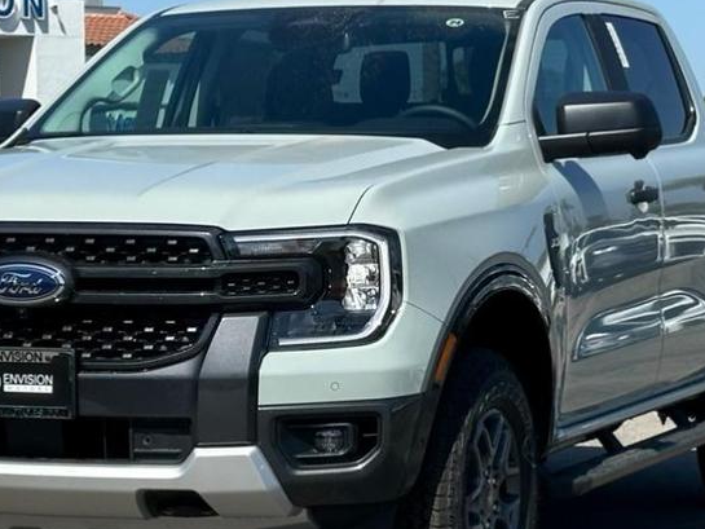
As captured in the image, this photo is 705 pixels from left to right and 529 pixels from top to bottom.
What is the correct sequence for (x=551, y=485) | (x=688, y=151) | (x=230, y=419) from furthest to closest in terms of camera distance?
(x=688, y=151), (x=551, y=485), (x=230, y=419)

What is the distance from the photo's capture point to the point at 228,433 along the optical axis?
582cm

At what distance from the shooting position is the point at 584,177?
737cm

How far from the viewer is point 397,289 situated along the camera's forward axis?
599cm

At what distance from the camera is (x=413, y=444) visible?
19.7ft

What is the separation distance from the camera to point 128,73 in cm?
795

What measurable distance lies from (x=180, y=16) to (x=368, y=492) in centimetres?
278

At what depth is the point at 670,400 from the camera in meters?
8.21

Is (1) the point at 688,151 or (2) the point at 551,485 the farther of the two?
(1) the point at 688,151

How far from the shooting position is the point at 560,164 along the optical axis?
23.8 feet

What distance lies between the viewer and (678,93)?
8878 millimetres

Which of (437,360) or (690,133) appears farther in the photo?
(690,133)

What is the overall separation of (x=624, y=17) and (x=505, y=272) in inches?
88.9

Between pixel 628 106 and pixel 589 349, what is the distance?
0.81 m

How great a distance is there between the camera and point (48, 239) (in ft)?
19.6

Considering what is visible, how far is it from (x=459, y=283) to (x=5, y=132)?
2256 millimetres

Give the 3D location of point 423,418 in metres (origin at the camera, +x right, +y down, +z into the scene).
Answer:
(0.19, 0.40, 6.03)

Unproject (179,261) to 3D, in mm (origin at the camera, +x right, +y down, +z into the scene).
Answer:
(-444, -7, 5882)

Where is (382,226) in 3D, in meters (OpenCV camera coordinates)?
(0.08, -0.10, 5.98)

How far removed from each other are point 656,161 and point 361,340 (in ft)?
8.18

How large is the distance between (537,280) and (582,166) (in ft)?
2.42

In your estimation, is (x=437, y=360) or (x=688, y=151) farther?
(x=688, y=151)

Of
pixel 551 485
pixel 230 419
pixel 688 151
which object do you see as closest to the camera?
pixel 230 419
